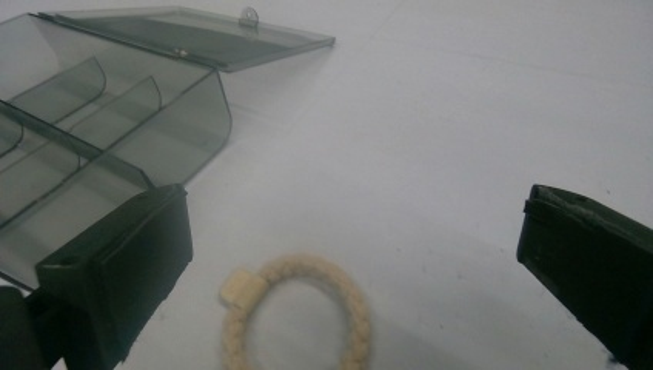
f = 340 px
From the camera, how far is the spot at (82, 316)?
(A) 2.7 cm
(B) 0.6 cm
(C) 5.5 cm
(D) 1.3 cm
C
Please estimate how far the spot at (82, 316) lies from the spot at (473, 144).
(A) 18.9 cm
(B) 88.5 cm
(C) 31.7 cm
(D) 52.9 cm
A
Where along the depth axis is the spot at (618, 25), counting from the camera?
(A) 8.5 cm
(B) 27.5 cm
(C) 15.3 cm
B
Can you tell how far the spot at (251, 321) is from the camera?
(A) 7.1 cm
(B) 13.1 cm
B
